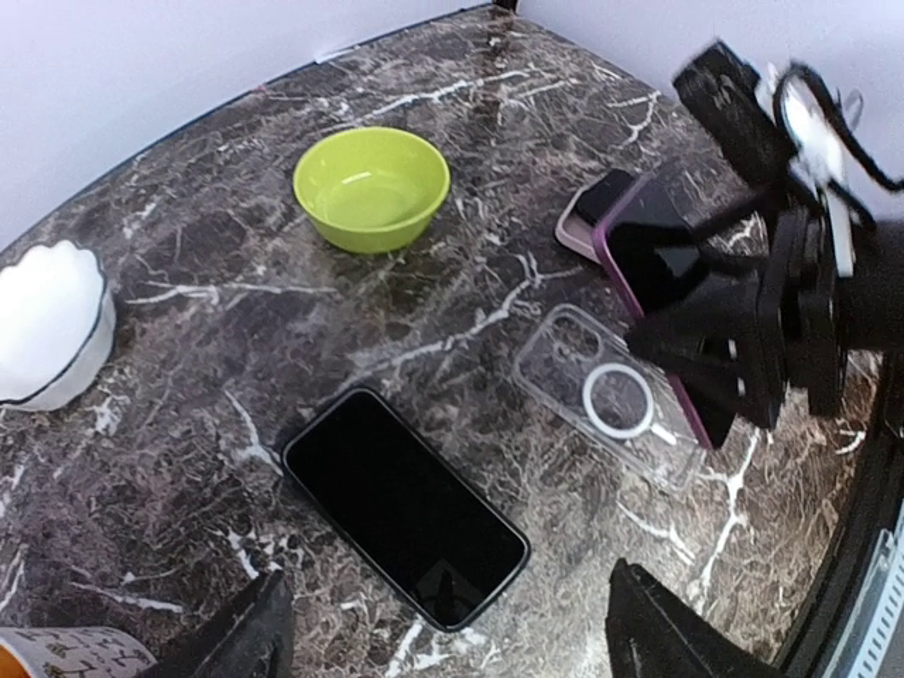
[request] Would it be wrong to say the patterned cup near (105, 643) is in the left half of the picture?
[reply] No
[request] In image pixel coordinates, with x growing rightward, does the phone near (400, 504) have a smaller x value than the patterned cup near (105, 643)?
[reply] No
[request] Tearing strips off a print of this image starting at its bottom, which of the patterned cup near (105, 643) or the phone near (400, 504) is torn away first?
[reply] The patterned cup
